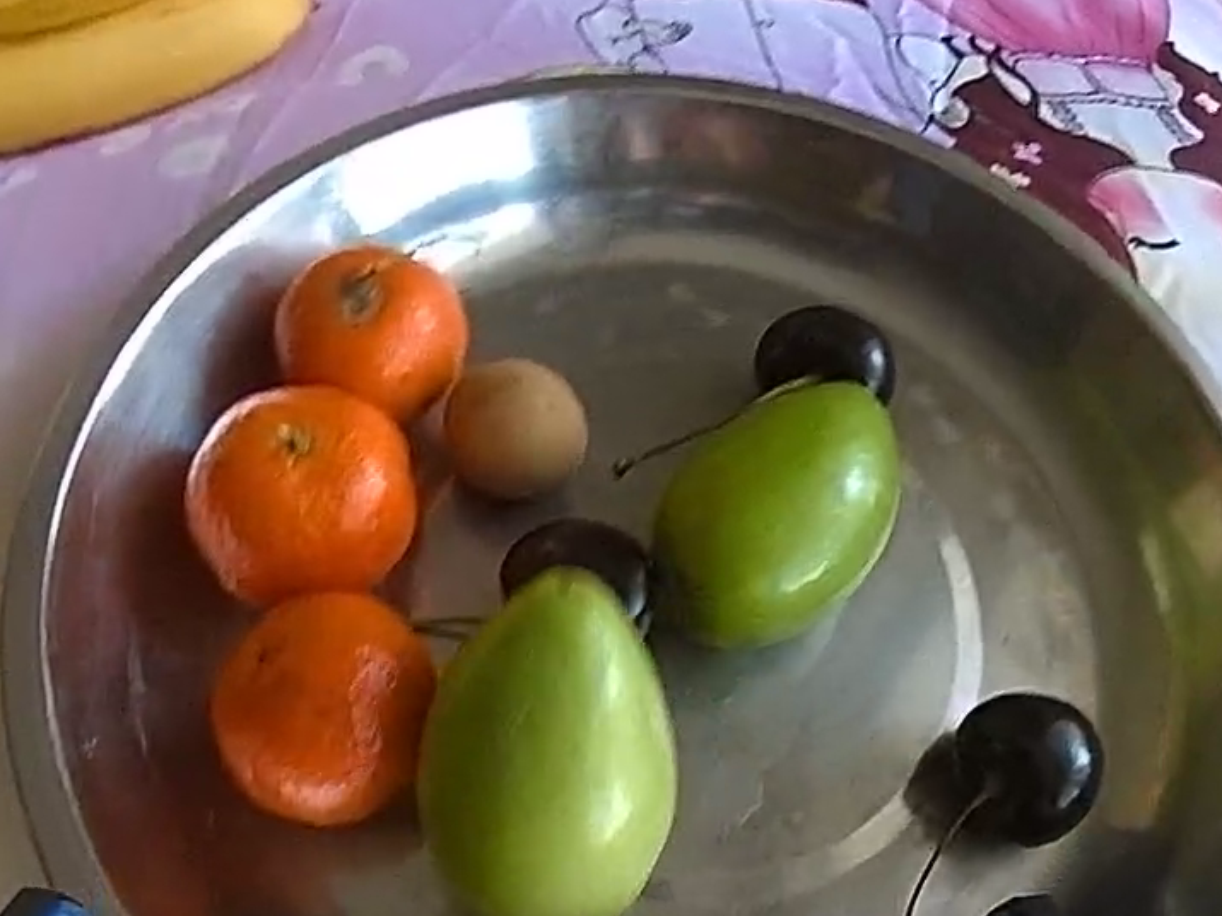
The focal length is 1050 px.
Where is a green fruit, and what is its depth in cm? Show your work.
Position in the image: (549, 754)
Edges: (417, 788), (671, 725)
Apparent size = sqrt((671 - 417)**2 + (788 - 725)**2) = 262 px
Real size ~ 3.7 cm
Distance = focal length * real size / apparent size = 1050 * 3.7 / 262 = 14.8 cm
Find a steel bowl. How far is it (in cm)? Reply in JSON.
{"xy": [1089, 537], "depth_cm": 19.7}
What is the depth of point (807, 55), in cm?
27.7
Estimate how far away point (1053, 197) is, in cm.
24.4
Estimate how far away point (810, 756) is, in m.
0.180
